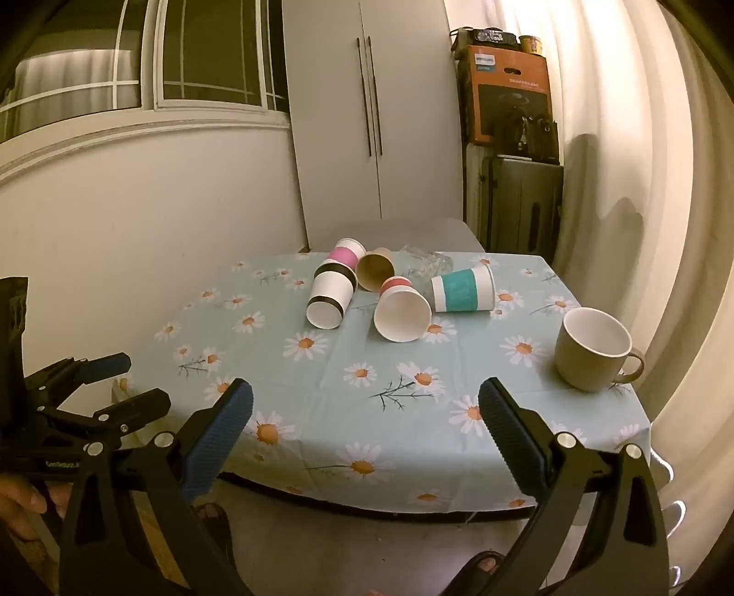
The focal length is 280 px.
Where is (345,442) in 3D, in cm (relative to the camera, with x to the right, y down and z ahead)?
(-1.8, 13.4, 25.2)

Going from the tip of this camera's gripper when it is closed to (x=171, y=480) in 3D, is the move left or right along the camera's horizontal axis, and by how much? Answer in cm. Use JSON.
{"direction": "left", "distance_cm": 5.0}

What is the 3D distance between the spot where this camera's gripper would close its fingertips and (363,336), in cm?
26.7

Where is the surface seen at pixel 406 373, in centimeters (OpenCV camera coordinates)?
(5.0, 8.2, 32.5)

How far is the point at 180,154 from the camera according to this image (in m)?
0.727

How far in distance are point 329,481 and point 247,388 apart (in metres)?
0.234

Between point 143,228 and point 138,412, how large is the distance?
80.5 cm

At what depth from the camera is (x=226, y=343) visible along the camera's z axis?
0.407m

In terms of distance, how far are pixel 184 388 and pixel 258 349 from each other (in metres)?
0.127

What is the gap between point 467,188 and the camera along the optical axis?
145.0cm

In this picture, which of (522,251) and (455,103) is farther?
(455,103)

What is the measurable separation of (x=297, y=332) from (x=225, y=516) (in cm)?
52.9

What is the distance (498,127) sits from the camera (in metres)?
0.972

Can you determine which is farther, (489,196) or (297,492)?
(489,196)

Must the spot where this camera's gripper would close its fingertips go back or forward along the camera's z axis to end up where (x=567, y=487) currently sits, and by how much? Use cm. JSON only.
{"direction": "back", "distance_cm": 8.4}

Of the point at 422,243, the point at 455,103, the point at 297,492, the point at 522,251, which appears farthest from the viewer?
the point at 455,103

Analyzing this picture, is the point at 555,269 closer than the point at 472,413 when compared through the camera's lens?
No

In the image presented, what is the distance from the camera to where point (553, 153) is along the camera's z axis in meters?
0.897

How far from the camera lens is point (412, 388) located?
0.304m

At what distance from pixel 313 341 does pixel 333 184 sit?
1442 mm

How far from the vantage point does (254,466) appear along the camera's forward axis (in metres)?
0.295

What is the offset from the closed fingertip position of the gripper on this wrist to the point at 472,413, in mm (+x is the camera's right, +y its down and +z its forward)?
(112, 76, 132)

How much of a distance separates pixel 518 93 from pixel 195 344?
1.535 meters

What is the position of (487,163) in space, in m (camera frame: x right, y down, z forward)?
(0.562, -0.640, 1.071)

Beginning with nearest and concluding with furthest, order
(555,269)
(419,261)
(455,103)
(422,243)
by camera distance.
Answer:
(419,261), (422,243), (555,269), (455,103)

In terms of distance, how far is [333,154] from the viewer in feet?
4.930

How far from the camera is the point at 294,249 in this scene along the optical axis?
1.713 metres
